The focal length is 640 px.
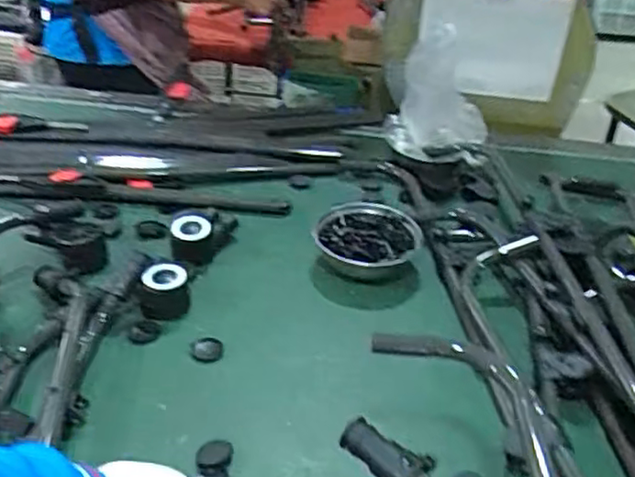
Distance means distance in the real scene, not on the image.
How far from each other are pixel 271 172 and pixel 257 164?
1.06 inches

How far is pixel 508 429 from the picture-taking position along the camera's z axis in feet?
2.097

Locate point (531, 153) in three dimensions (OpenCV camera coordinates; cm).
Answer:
(41.1, -16.2, 120.6)

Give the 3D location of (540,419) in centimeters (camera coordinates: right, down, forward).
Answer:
(22.6, 18.3, 63.3)

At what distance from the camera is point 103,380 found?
0.713 metres

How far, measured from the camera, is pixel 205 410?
683mm

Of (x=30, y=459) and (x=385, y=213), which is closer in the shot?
(x=30, y=459)

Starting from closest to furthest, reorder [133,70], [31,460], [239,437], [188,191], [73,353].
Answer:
[31,460], [239,437], [73,353], [188,191], [133,70]

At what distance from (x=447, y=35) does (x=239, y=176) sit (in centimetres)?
40.8

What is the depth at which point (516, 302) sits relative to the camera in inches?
35.22

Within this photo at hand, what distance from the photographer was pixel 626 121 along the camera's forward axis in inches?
86.55

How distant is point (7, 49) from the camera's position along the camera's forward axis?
85.43 inches

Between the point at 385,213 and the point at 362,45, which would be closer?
the point at 385,213

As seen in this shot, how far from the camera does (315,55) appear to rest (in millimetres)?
1553

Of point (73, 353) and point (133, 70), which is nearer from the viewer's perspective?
point (73, 353)

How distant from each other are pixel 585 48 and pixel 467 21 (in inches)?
10.65

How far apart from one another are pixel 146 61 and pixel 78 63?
0.160m

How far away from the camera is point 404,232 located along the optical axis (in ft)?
3.005

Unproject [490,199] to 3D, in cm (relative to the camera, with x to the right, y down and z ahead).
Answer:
(28.7, -6.4, 105.0)

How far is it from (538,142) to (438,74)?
30.4cm

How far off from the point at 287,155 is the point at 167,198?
221 mm

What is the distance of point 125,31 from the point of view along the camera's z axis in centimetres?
140.0

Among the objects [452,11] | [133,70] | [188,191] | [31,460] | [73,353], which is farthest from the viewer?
[133,70]
